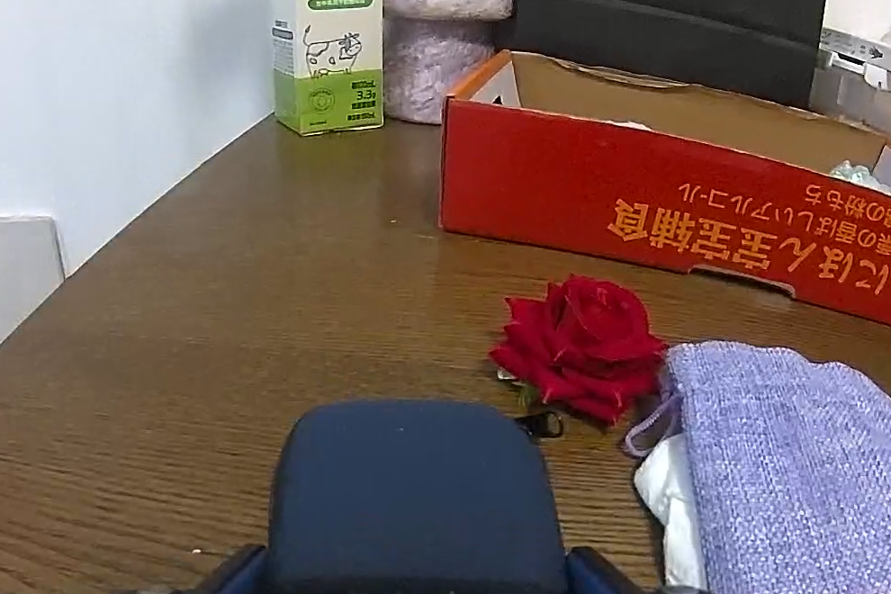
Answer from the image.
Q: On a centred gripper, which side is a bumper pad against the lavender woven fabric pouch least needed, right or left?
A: left
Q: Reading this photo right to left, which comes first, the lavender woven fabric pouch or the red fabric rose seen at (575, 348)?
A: the lavender woven fabric pouch
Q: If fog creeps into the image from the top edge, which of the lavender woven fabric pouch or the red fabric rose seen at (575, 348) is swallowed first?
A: the red fabric rose
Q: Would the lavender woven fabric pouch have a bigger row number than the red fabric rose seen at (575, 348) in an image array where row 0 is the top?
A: yes
